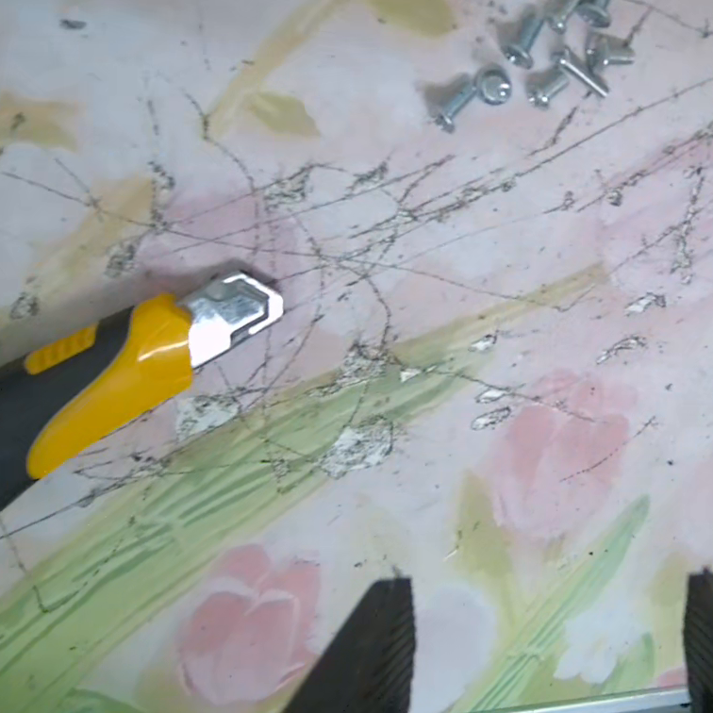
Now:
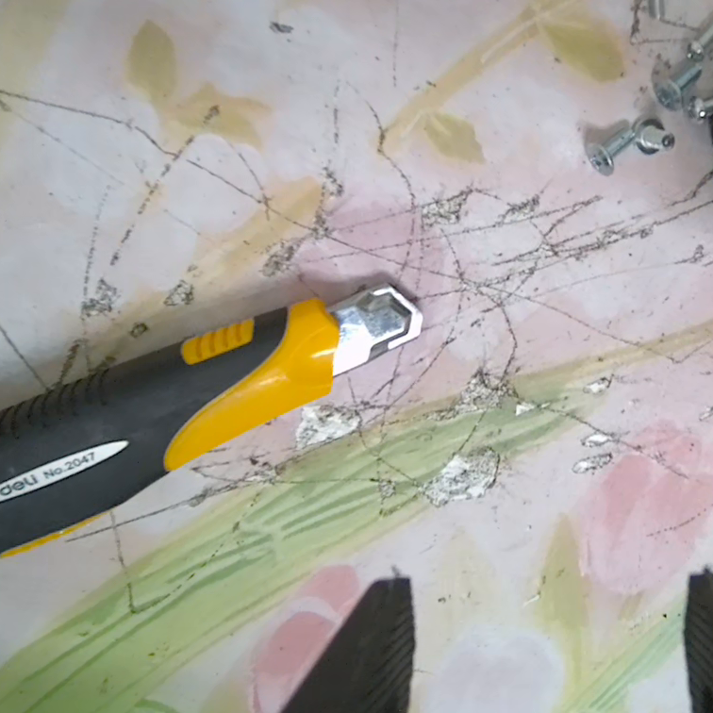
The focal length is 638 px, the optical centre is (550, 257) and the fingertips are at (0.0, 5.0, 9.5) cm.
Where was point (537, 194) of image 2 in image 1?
[384, 161]
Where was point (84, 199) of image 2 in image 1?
out of view
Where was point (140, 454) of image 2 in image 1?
out of view
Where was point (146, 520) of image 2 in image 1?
[38, 525]
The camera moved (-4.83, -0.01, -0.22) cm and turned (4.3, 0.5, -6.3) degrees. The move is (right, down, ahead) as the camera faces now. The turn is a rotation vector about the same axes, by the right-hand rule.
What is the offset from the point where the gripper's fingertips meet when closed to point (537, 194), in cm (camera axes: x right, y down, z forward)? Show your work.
In image 1: (384, 161)
Lens distortion: small
Corrected for the turn = (384, 161) rotated by (-4.3, -0.5, 6.3) degrees = (388, 192)
Disparity in x = 388 - 537 = -149 px
Pixels from centre = 388 - 550 = -162 px
Depth = (focal length * move right - pixels from centre * move ahead) / disparity = (638 * (-4.83) - (-162) * (-0.22)) / (-149) = (-3081.54 - 35.64) / (-149) = -3117.18 / (-149) = 20.9 cm
Right of the camera ≈ -0.4 cm
Down from the camera ≈ -1.9 cm
Offset = (right, down, depth) - fingertips = (-0.4, -1.9, 20.9) - (0.0, 5.0, 9.5) = (-0.4, -6.9, 11.4) cm
Between the fingers? no
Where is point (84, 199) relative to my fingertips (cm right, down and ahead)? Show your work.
In image 1: out of view, so can't triangulate
Estimated depth ≈ 17.2 cm
Right of the camera = (x - centre x) * depth / focal length = (84 - 550) * 17.2 / 638 = -12.6 cm
Down from the camera = (y - centre y) * depth / focal length = (199 - 257) * 17.2 / 638 = -1.6 cm
Offset = (right, down, depth) - fingertips = (-12.6, -1.6, 17.2) - (0.0, 5.0, 9.5) = (-12.6, -6.6, 7.7) cm
Between the fingers? no
